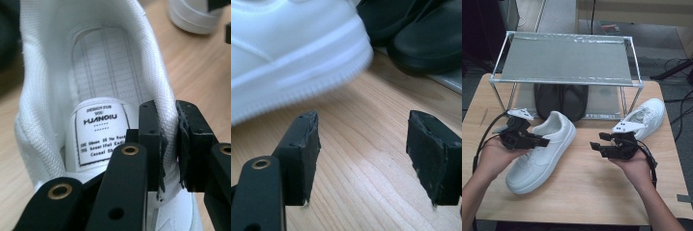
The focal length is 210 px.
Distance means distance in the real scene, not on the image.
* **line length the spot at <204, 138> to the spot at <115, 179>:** 0.037 metres.
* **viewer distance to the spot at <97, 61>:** 0.184 metres.
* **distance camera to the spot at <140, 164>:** 0.067 metres.
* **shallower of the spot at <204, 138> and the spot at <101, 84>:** The spot at <204, 138>.
